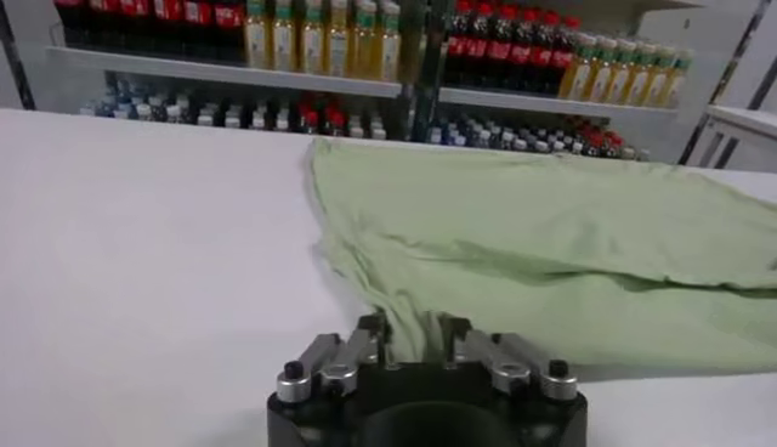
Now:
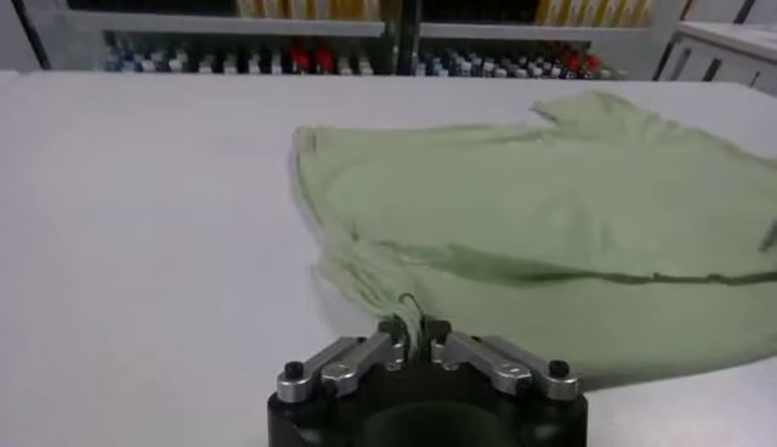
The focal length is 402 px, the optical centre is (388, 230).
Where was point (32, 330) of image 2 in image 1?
out of view
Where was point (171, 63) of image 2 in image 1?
[169, 109]
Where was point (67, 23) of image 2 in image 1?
[63, 59]
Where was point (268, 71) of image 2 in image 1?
[274, 124]
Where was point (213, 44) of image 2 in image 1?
[217, 93]
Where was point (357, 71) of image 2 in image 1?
[369, 131]
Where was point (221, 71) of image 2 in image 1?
[222, 122]
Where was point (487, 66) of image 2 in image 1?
[506, 135]
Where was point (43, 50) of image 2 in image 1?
[28, 85]
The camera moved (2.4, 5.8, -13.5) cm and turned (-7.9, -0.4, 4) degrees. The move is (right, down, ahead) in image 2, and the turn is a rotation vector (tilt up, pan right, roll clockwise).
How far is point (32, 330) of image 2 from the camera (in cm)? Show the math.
Match in image 1: out of view, so can't triangulate
Depth by eye: about 24.3 cm
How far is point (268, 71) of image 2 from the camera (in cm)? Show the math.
Match in image 1: (274, 124)
Lens distortion: small
With the camera's turn undone = (274, 124) rotated by (7.9, 0.4, -4) degrees = (262, 71)
Parallax in x = 262 - 268 = -6 px, too small to triangulate
Depth by eye: about 128.8 cm
